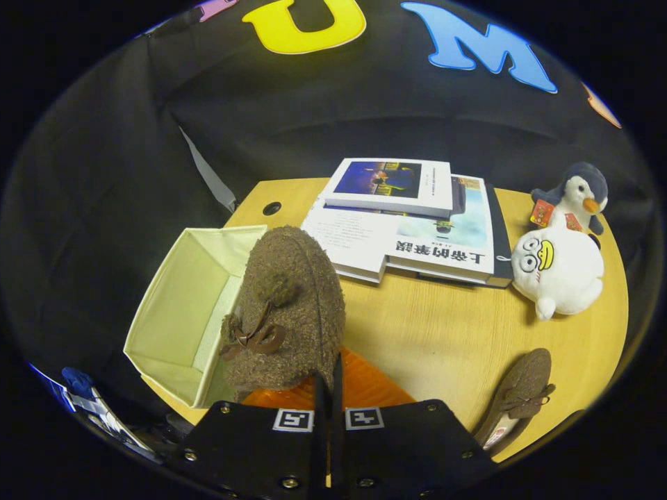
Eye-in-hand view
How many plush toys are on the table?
There are two plush toys on the table.
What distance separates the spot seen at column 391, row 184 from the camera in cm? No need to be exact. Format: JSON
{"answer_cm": 39}
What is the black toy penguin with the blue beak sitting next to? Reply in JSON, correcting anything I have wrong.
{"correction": "the penguin's beak is orange, not blue", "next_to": "a white plush toy"}
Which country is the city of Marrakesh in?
Marrakesh is in Morocco.
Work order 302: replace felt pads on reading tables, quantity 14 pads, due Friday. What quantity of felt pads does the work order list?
14 pads
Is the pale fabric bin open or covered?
The pale fabric bin is open at the top.
